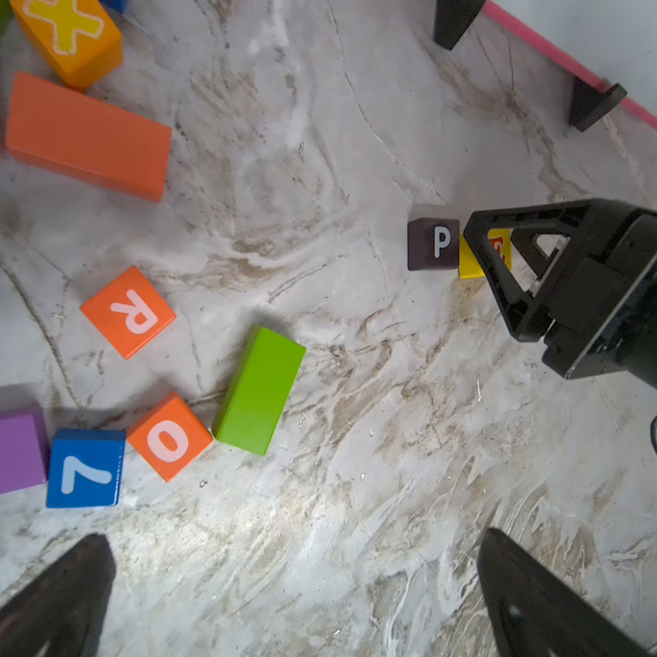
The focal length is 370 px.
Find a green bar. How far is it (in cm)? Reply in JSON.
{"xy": [260, 390], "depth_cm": 19.3}
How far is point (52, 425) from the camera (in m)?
0.172
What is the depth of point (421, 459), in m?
0.259
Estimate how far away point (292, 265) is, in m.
0.211
